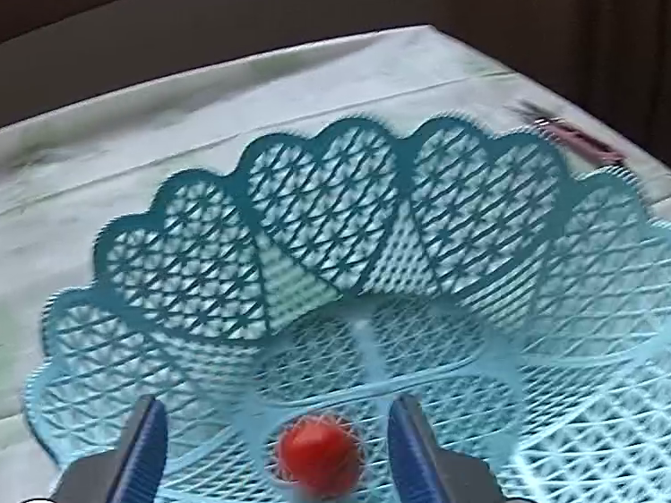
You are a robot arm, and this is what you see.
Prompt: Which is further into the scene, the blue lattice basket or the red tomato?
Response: I'd go with the blue lattice basket.

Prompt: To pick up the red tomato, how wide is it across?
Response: The red tomato: about 25 mm.

